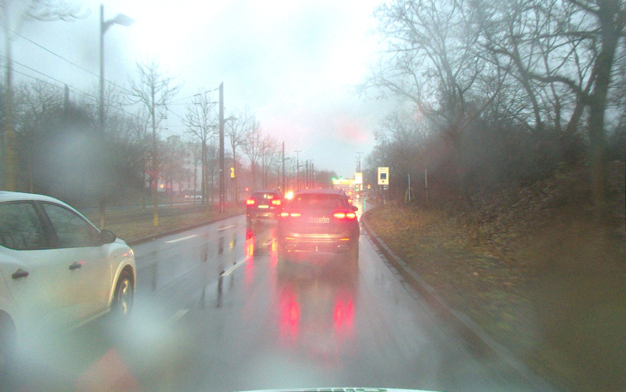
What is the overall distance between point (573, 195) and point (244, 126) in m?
37.3

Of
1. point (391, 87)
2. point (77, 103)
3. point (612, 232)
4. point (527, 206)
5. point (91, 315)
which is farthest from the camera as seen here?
point (77, 103)

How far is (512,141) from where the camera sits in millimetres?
22738

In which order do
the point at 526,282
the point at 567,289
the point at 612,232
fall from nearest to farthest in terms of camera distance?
the point at 567,289 → the point at 526,282 → the point at 612,232

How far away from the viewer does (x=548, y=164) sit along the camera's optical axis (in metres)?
19.0

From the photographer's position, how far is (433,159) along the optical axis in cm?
3012

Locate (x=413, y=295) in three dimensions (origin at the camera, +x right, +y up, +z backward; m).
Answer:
(1.48, -1.52, -8.18)

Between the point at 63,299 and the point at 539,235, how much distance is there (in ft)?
33.4

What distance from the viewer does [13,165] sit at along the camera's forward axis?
427 inches

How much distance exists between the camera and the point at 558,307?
20.1 feet

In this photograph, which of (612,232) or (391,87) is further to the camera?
(391,87)

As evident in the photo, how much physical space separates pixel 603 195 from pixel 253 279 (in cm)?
725

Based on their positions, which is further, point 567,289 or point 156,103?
point 156,103

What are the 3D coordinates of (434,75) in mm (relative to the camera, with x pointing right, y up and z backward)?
(5236, 5006, -23698)

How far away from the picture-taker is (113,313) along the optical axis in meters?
5.62

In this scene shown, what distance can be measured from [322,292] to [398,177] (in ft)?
145

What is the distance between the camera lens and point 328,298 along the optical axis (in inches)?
425

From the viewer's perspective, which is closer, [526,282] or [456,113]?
[526,282]

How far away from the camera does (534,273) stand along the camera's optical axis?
8.36 m

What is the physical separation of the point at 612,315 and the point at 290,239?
653 cm

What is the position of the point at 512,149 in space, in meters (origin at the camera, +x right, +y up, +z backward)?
(8.32, 1.77, -22.58)

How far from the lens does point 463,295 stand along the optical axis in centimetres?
727

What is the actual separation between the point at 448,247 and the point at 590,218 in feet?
11.4
